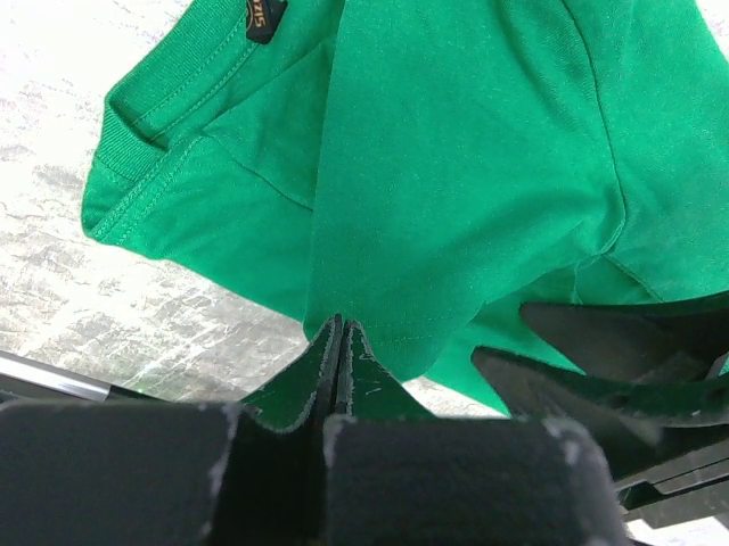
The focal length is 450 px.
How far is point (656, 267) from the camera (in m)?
0.254
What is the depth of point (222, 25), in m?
0.163
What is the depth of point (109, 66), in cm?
16.8
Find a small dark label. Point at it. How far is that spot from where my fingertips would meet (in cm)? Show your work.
Where the fingertips would meet: at (345, 328), depth ~ 14.9 cm
Small dark label: at (264, 17), depth ~ 16.2 cm
Ahead = object depth - fingertip depth = 16.2 - 14.9 = 1.3 cm
Right of the fingertips ~ -3.0 cm
Down from the fingertips ~ -11.3 cm
Total distance = sqrt(ahead**2 + right**2 + down**2) = sqrt(1.3**2 + (-3.0)**2 + (-11.3)**2) = 11.8 cm
